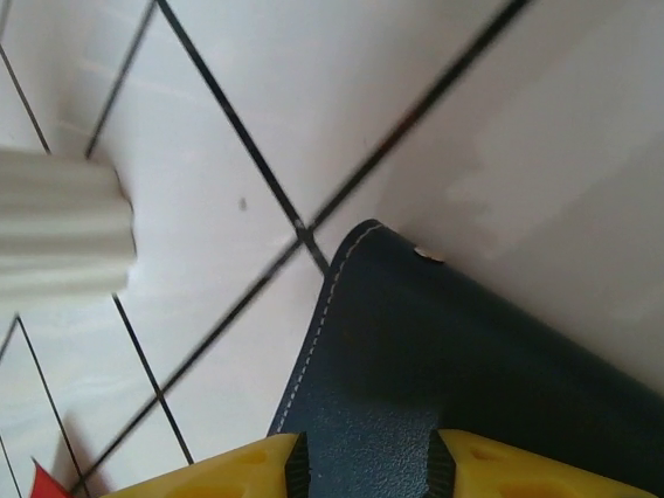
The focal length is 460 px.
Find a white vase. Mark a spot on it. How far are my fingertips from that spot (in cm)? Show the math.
Where the fingertips would meet: pixel (369, 455), depth ≈ 9.3 cm
White vase: pixel (60, 240), depth ≈ 15.3 cm
Ahead = object depth − fingertip depth = 15.3 − 9.3 = 6.0 cm
Right of the fingertips ≈ -10.2 cm
Down from the fingertips ≈ -4.9 cm
Straight-line distance = √(ahead² + right² + down²) = √(6.0² + (-10.2)² + (-4.9)²) = 12.8 cm
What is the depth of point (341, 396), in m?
0.10
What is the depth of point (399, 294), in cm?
9.3
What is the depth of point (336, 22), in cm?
11.1
